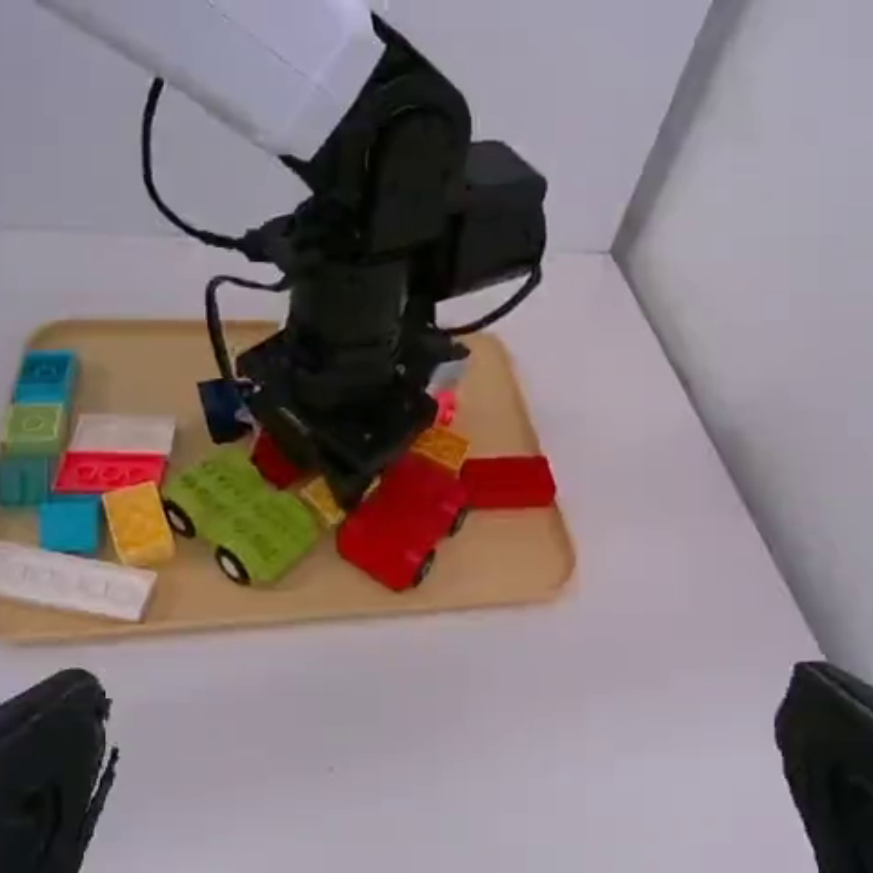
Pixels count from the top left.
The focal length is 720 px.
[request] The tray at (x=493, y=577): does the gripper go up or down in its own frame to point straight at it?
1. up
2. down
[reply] 2
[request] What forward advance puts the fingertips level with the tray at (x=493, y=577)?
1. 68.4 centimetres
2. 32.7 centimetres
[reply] 2
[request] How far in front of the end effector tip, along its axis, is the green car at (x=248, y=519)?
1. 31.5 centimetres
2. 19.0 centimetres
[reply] 1
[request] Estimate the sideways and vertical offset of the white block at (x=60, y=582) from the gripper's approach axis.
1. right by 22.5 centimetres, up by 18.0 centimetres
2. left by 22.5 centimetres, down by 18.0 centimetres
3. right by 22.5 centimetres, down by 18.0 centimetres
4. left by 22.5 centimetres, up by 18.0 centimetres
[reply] 2
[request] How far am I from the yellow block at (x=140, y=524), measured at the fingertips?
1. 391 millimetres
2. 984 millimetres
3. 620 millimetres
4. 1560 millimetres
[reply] 1
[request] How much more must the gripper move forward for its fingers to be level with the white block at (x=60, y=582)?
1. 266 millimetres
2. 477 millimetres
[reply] 1
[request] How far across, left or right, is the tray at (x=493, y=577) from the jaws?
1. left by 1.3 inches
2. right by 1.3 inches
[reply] 2
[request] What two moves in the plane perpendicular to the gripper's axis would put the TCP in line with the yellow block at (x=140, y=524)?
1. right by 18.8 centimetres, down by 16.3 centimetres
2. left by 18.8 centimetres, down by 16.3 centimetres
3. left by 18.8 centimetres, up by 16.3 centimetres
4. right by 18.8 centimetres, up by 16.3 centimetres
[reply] 2
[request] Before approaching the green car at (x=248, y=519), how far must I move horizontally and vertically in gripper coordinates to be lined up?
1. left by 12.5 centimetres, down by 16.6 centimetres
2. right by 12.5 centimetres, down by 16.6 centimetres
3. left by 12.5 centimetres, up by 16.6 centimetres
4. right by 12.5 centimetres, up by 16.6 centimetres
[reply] 1
